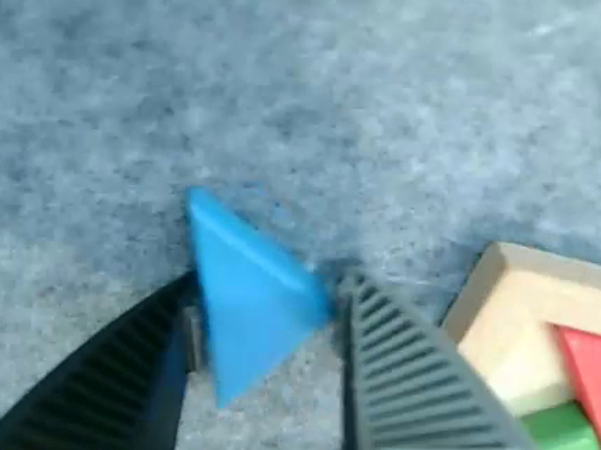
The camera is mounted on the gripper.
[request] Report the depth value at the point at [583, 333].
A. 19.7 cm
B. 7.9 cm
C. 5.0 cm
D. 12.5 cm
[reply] D
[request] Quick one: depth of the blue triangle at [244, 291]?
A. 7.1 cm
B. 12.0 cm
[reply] B
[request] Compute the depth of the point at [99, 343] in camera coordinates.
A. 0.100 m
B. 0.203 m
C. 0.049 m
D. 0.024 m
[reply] A
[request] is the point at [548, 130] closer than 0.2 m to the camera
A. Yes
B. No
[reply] A
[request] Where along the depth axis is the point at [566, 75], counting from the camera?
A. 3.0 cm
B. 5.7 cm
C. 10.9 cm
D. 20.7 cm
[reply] C
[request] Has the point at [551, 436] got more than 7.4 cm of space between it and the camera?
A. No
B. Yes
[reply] B
